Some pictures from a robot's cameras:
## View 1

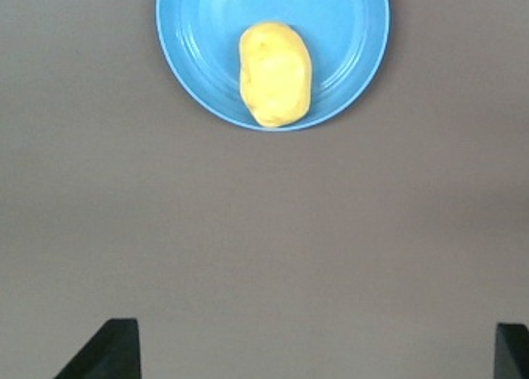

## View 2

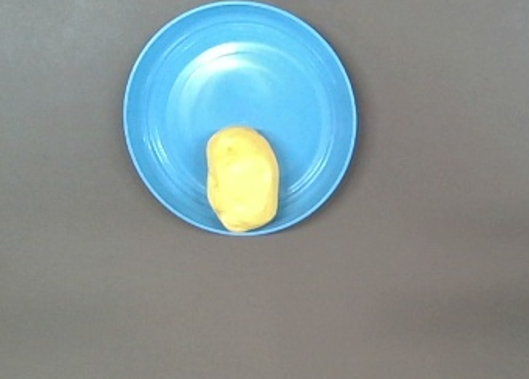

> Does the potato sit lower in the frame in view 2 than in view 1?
Yes.
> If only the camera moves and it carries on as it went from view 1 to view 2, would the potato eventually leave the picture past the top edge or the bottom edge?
The bottom edge.
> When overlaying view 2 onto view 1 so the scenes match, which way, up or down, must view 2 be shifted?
Up.
